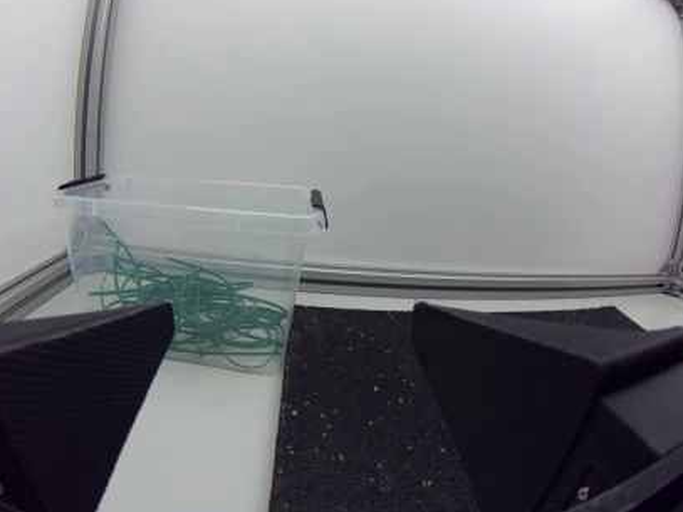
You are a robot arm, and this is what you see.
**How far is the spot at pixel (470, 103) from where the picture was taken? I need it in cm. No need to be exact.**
About 59 cm

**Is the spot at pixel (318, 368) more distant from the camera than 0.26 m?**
Yep

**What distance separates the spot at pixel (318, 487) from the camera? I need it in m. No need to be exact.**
About 0.24 m

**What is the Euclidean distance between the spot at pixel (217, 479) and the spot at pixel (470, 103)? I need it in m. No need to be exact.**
About 0.63 m

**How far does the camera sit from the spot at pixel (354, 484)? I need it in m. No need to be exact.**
About 0.24 m

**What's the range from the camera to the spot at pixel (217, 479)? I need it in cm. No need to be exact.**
About 24 cm

